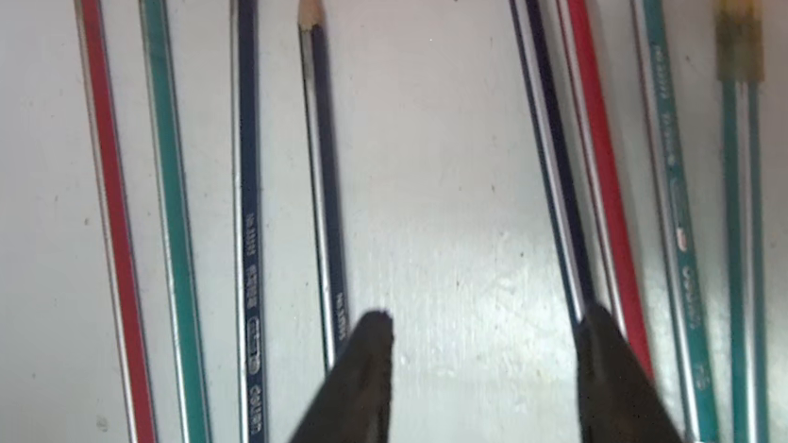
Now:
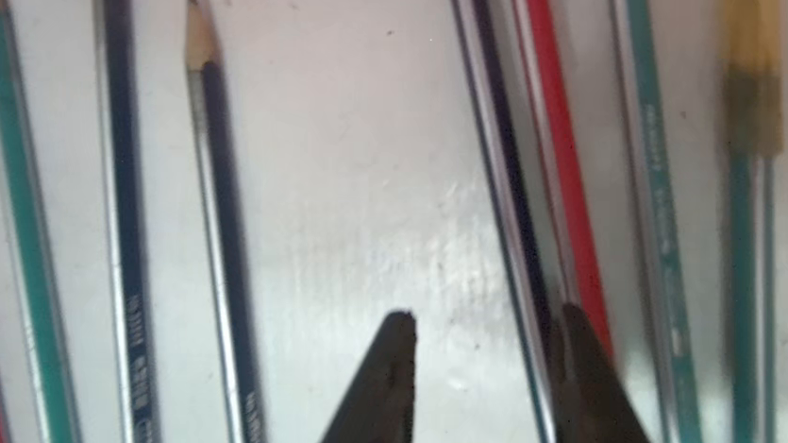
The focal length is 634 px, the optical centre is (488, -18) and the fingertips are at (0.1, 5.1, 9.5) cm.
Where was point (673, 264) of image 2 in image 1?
[678, 174]
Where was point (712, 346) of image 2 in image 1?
[712, 247]
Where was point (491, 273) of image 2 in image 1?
[533, 188]
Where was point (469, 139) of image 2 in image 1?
[516, 80]
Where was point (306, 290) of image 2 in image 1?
[385, 210]
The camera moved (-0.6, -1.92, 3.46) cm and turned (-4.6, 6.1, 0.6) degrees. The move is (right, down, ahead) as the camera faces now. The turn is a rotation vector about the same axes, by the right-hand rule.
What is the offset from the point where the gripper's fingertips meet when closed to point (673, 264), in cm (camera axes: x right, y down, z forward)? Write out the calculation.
Same point in image 1: (678, 174)
Lens distortion: small
Without the rotation = (678, 174) rotated by (4.6, -6.1, -0.6) degrees = (605, 114)
Parallax in y = 114 - 264 = -150 px
Pixels from centre = 114 - (-18) = 132 px
Depth = (focal length * move down - pixels from centre * move ahead) / parallax = (634 * (-1.92) - 132 * 3.46) / (-150) = (-1217.28 - 456.72) / (-150) = -1674 / (-150) = 11.2 cm
Right of the camera ~ 3.3 cm
Down from the camera ~ 4.6 cm
From the fingertips = (right, down, depth) - fingertips = (3.3, 4.6, 11.2) - (0.1, 5.1, 9.5) = (3.2, -0.5, 1.7) cm
Between the fingers? no
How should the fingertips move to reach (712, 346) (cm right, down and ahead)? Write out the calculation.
Same point in image 1: (712, 247)
Lens distortion: small
Without the rotation = (712, 247) rotated by (4.6, -6.1, -0.6) degrees = (636, 180)
Parallax in y = 180 - 346 = -166 px
Pixels from centre = 180 - (-18) = 198 px
Depth = (focal length * move down - pixels from centre * move ahead) / parallax = (634 * (-1.92) - 198 * 3.46) / (-166) = (-1217.28 - 685.08) / (-166) = -1902.36 / (-166) = 11.5 cm
Right of the camera ~ 4.0 cm
Down from the camera ~ 6.2 cm
From the fingertips = (right, down, depth) - fingertips = (4.0, 6.2, 11.5) - (0.1, 5.1, 9.5) = (3.9, 1.1, 2.0) cm
Between the fingers? maybe
